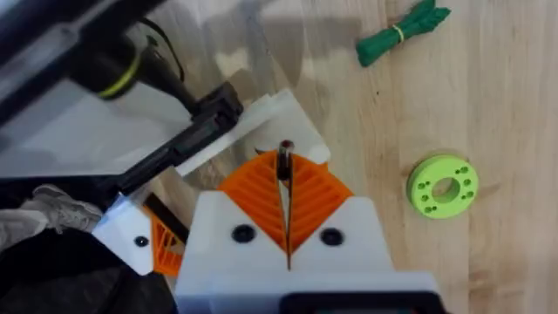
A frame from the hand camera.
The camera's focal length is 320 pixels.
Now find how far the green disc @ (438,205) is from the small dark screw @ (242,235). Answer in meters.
Approximately 0.366 m
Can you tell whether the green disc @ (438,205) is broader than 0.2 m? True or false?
False
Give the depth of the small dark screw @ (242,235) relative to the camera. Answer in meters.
Approximately 0.137 m
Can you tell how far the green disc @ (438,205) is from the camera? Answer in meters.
Approximately 0.423 m
